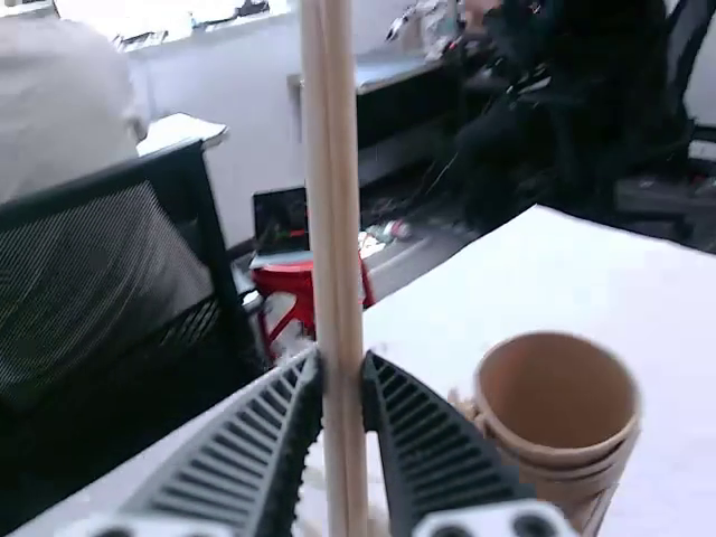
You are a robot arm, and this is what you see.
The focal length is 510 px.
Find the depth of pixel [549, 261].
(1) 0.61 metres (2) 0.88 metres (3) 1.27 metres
(1)
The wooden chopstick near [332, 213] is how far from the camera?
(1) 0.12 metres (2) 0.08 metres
(1)
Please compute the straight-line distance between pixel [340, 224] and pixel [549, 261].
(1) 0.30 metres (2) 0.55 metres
(2)
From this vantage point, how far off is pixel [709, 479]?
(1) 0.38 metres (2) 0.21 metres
(1)
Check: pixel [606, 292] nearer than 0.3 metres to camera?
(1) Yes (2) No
(2)
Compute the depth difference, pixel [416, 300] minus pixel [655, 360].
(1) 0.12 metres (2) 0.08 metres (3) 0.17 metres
(1)
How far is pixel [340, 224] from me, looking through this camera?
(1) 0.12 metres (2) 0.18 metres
(1)
